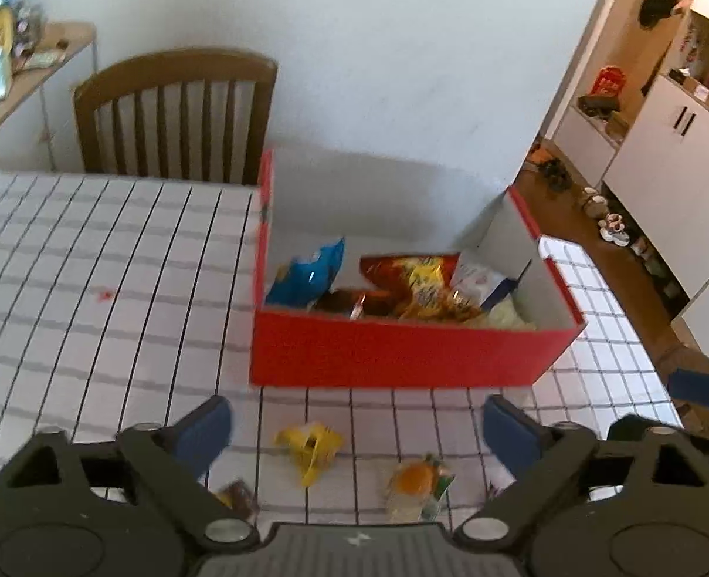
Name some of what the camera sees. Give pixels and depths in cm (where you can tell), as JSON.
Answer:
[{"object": "side shelf", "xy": [10, 99], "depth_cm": 56.0}, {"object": "brown pack", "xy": [356, 304]}, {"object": "yellow packet", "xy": [312, 445], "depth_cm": 29.9}, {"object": "brown snack", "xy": [238, 495], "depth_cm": 27.1}, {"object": "red box", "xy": [402, 354], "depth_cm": 33.8}]

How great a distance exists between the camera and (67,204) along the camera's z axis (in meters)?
0.452

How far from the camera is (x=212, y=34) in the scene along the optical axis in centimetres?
91.8

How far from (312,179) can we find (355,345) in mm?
212

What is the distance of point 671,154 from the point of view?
1800 millimetres

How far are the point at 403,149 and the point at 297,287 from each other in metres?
0.966

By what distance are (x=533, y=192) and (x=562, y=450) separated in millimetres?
2602

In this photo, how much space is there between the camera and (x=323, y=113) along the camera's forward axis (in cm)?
113.4

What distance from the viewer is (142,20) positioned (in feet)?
2.777

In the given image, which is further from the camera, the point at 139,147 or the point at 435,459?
the point at 139,147

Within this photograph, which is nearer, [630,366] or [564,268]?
[630,366]

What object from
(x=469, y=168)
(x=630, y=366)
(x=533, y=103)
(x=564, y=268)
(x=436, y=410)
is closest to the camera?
(x=436, y=410)

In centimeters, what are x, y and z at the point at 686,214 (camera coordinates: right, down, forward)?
(168.8, -38.4, 174.5)

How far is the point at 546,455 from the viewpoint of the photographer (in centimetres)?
7.9

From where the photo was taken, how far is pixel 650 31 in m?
2.052

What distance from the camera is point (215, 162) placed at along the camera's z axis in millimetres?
1021

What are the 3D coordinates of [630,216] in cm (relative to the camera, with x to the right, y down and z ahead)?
(164.5, -43.6, 222.4)

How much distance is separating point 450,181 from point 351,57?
0.728 meters
